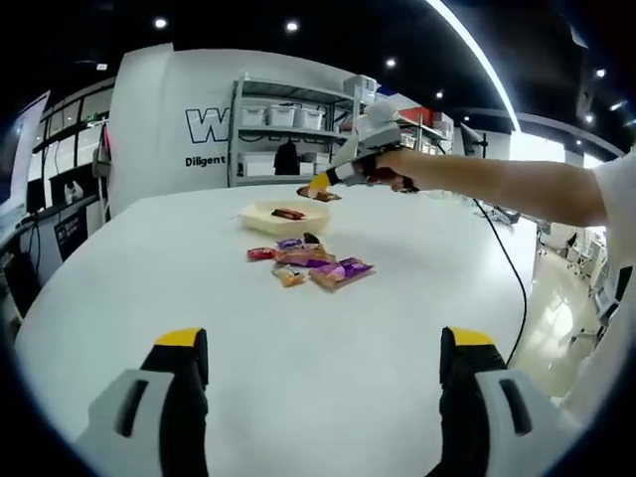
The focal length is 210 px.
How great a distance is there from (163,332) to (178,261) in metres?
0.16

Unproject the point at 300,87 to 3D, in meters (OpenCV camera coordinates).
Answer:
(-0.258, -1.799, 2.010)

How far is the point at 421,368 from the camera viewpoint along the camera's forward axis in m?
0.14

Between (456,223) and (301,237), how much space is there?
0.58 metres

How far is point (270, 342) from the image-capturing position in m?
0.17

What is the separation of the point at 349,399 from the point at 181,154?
2865 millimetres

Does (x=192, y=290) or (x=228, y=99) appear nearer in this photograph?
(x=192, y=290)

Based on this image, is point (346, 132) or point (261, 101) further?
point (346, 132)

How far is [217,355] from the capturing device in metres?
0.14

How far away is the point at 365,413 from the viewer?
0.347ft

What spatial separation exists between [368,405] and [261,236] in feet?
1.16

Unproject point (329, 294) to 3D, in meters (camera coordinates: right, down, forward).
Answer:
(0.008, 0.066, 0.244)

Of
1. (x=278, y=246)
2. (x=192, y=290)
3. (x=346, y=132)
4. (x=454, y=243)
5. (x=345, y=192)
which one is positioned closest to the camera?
(x=192, y=290)

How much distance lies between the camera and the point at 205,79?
5.843ft

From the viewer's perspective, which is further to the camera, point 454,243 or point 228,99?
point 228,99

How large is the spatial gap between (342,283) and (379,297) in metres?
0.05

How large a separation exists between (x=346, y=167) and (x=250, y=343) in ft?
1.02

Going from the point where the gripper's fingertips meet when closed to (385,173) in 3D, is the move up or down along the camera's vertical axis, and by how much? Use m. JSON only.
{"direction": "up", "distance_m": 0.165}

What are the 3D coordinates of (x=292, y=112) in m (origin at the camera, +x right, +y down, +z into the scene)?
(-0.331, -1.412, 2.019)

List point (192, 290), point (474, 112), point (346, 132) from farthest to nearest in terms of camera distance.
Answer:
point (474, 112), point (346, 132), point (192, 290)

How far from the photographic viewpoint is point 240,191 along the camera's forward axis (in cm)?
92.3

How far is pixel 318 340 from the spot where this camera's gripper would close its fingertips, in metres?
0.07

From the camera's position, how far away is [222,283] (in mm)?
244

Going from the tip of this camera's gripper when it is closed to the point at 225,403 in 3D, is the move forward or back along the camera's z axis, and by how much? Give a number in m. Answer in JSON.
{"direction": "back", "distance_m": 0.023}

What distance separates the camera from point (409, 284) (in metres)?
0.27

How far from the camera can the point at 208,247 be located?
13.31 inches

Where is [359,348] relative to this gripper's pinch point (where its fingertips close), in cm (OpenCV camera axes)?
(3.6, 4.7, 4.4)
